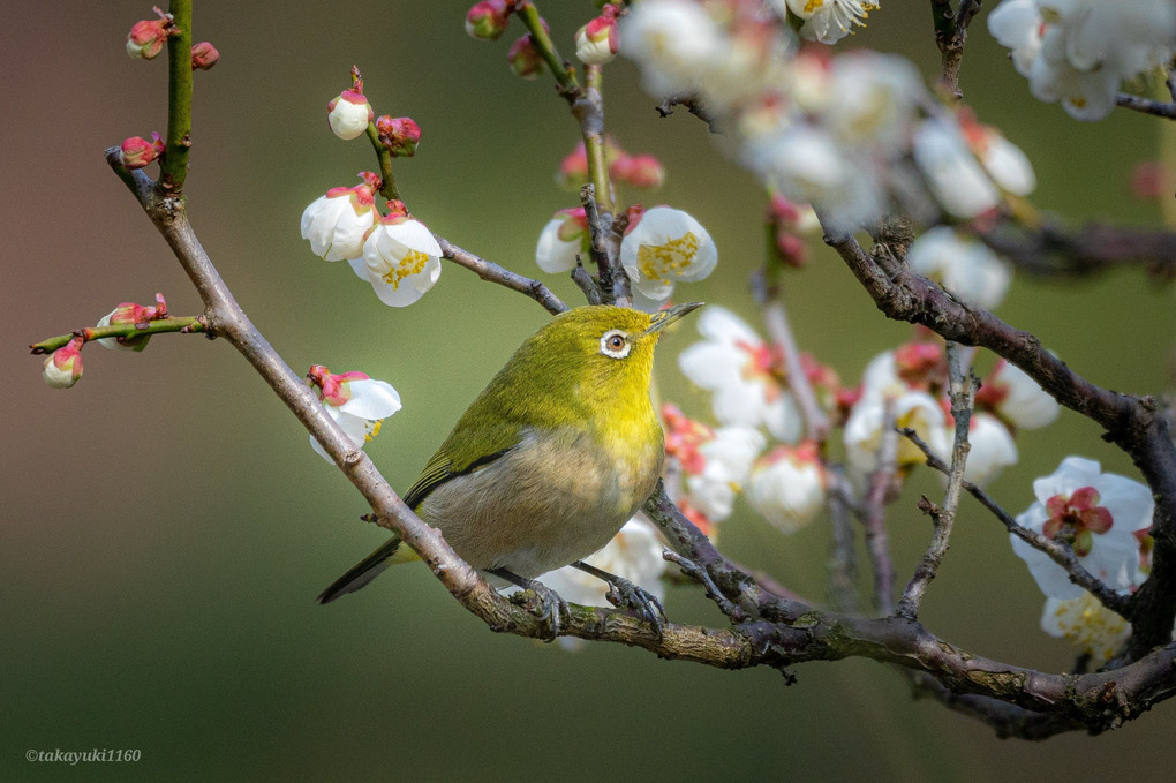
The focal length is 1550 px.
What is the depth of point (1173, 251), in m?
0.23
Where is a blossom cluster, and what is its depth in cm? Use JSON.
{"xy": [360, 217], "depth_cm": 34.6}
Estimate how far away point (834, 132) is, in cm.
24.8
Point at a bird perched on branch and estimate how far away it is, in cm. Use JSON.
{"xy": [548, 458], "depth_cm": 40.4}
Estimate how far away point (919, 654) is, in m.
0.32
